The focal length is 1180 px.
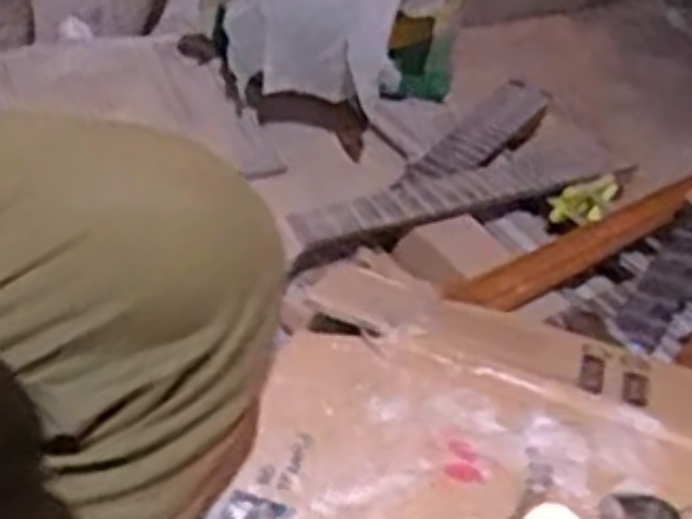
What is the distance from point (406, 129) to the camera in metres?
1.581

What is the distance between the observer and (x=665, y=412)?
73.0 cm

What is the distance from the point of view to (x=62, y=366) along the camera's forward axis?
1.558 ft

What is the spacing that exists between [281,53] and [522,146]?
34.1 centimetres

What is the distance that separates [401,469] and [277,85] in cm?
85.5

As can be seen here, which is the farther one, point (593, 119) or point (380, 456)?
point (593, 119)

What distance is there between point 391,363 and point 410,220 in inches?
26.51

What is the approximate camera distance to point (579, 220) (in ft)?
4.777

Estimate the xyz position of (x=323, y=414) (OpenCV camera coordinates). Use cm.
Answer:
(-1.4, 8.8, 67.6)

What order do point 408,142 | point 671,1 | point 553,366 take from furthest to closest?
point 671,1, point 408,142, point 553,366

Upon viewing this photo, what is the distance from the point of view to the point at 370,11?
140.2 centimetres

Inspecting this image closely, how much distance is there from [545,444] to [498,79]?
109.6 cm

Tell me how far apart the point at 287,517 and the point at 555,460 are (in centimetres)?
15.9

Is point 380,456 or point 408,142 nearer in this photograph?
point 380,456

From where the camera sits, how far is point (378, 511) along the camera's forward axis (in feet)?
2.034

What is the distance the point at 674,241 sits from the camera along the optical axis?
4.477ft

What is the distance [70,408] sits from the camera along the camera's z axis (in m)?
0.477

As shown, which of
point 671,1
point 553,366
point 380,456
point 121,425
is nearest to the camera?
point 121,425

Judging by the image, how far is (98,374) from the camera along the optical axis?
47.8 centimetres

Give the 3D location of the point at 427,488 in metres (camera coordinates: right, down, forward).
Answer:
(0.041, 0.121, 0.638)

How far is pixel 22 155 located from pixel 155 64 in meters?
1.132

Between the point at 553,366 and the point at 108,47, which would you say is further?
the point at 108,47

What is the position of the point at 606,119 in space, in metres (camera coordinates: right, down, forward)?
(0.362, -0.199, 1.728)
